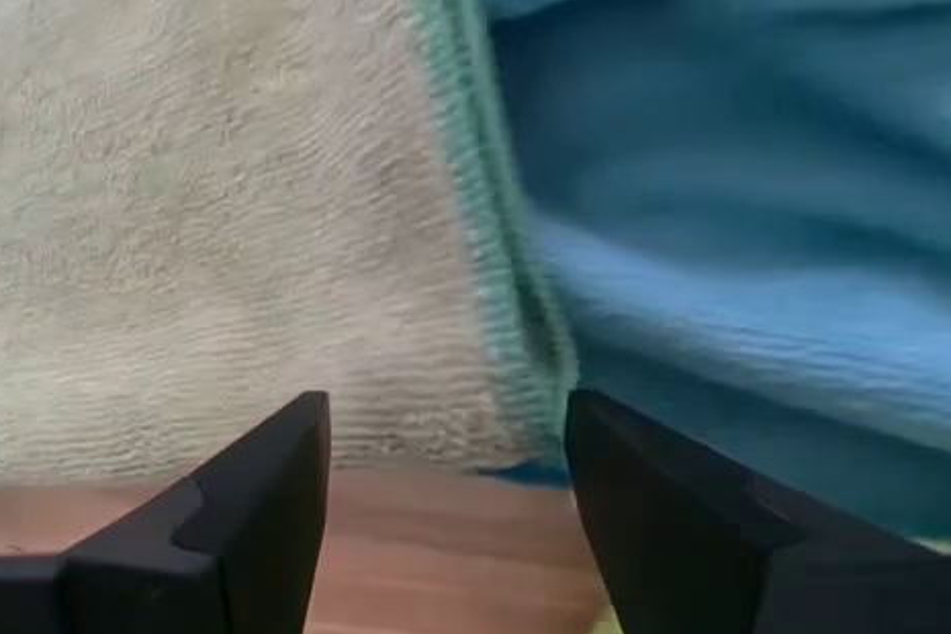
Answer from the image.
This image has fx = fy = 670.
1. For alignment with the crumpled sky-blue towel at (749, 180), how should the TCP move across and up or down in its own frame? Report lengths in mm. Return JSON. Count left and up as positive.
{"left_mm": -45, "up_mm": 38}
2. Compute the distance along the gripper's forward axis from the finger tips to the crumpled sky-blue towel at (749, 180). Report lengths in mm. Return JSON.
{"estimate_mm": 6}
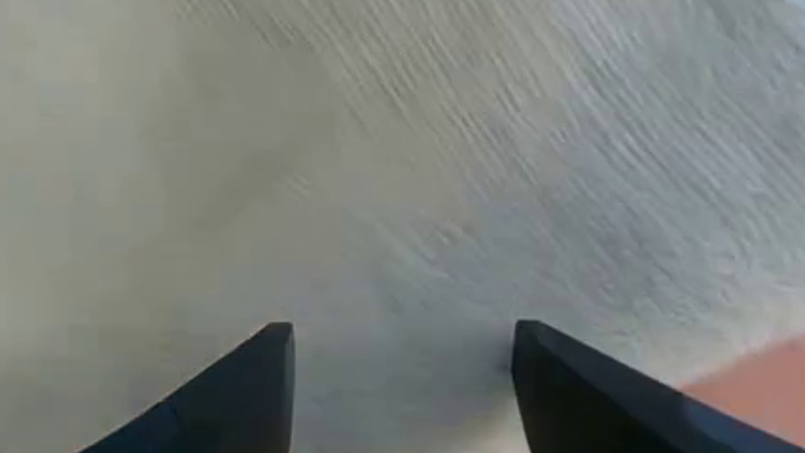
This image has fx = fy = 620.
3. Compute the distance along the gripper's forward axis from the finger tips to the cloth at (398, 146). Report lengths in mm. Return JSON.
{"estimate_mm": 48}
